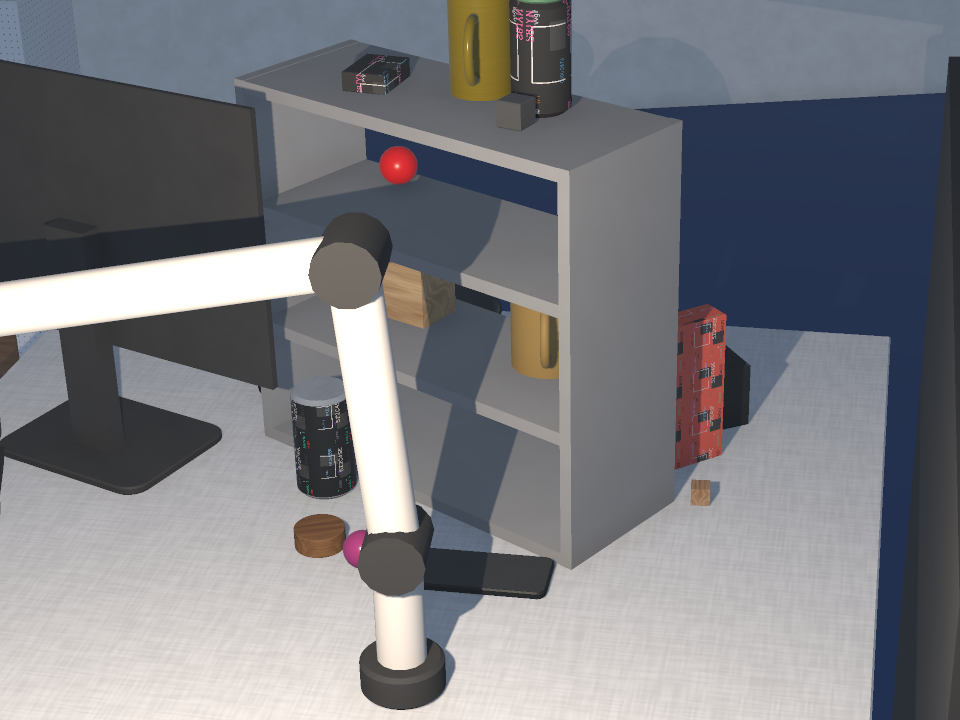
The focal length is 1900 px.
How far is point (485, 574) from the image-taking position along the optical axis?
6.298ft

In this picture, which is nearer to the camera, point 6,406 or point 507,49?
point 507,49

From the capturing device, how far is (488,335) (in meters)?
2.085

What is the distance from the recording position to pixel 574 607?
1.877m

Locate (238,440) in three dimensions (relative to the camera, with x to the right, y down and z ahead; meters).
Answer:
(-0.281, 0.094, 2.205)

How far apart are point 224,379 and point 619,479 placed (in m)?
0.610

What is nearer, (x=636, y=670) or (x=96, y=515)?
(x=636, y=670)

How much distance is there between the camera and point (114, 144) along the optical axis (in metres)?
2.002

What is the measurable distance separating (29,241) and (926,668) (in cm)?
109.7

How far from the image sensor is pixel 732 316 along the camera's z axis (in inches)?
163.49

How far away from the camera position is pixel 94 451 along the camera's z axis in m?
2.170

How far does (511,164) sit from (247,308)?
363mm

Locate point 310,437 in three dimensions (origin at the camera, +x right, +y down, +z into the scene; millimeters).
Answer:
(-182, 83, 2042)

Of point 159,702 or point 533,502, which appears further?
point 533,502

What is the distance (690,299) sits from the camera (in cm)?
423.8

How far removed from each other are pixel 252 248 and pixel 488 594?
49.8cm

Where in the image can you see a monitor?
[121,207]

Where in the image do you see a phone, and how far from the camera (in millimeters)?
[488,573], 1921 millimeters

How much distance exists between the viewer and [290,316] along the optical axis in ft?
7.030
